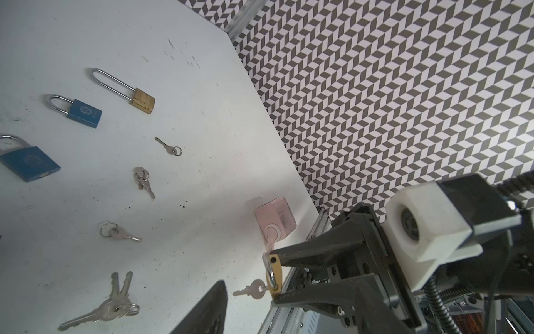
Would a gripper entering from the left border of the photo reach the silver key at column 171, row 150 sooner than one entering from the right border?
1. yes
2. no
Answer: 1. yes
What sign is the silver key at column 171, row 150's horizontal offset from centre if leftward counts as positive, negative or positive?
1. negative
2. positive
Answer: 2. positive
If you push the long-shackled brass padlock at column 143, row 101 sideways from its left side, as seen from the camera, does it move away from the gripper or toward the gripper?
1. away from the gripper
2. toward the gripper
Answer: 2. toward the gripper
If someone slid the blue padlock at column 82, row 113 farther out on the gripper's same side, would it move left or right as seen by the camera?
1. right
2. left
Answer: 2. left
